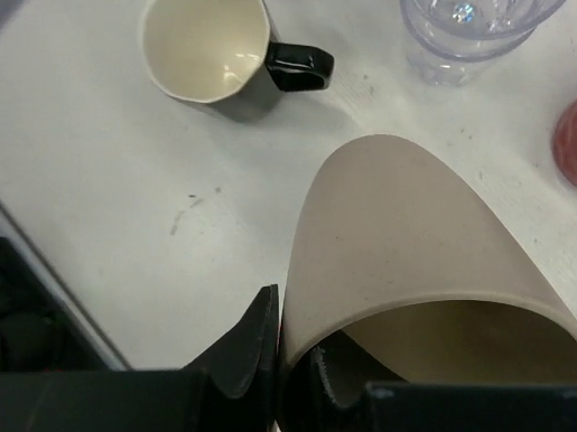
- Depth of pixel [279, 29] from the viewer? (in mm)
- roughly 369 millimeters
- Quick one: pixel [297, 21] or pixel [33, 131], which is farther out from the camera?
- pixel [33, 131]
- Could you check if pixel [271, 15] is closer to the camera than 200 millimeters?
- no
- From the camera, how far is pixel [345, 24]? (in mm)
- roughly 357 millimeters
